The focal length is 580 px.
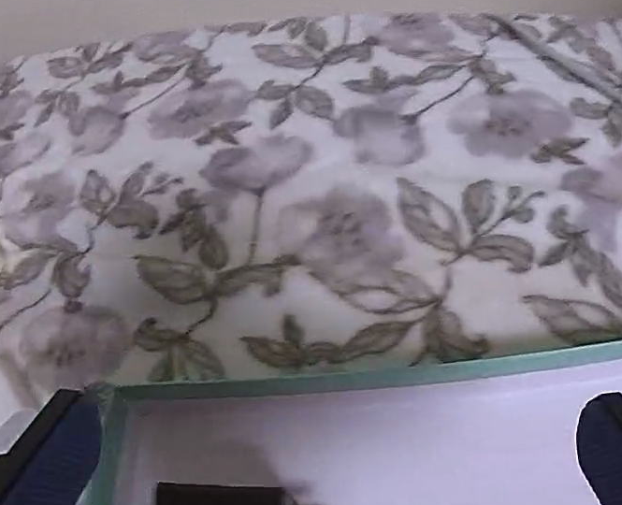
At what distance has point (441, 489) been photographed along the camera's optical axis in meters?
0.22

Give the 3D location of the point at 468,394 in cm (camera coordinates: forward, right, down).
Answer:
(24.1, 6.8, 6.3)

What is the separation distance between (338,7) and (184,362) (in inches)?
12.51

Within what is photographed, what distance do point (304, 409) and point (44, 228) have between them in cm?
21.6

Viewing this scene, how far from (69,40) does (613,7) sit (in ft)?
1.66

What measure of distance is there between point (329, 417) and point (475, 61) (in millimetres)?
263

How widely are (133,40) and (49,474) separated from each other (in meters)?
0.46

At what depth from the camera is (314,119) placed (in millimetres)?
366

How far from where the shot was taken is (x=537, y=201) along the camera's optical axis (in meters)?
0.29

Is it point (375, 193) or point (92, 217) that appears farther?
point (92, 217)

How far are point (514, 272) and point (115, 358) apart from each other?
8.35 inches

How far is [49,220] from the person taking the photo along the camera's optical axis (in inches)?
13.97

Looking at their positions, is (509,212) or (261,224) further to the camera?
(261,224)

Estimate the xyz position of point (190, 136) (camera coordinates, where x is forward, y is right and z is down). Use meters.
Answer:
(0.381, -0.082, -0.079)

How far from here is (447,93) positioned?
0.36m

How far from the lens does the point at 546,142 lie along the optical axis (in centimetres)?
32.0

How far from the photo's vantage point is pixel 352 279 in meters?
0.29

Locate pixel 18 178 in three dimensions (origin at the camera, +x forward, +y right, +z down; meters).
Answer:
(0.396, -0.223, -0.054)

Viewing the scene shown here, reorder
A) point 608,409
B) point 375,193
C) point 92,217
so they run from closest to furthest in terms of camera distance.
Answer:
1. point 608,409
2. point 375,193
3. point 92,217

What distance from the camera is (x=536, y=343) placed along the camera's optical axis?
10.00 inches

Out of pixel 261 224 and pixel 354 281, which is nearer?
pixel 354 281

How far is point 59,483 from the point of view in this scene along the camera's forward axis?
0.09 meters

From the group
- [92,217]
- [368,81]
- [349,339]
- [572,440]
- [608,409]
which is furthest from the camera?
[368,81]
